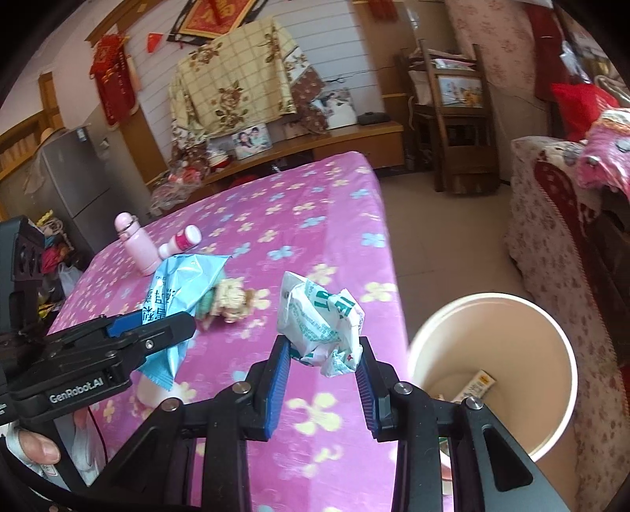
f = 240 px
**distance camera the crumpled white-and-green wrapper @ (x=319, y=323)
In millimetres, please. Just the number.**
99

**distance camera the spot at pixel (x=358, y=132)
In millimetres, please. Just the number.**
1201

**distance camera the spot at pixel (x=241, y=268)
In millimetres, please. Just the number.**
380

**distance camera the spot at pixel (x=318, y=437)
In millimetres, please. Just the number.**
169

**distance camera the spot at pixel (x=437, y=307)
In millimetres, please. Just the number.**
723

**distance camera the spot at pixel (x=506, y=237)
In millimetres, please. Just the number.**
722

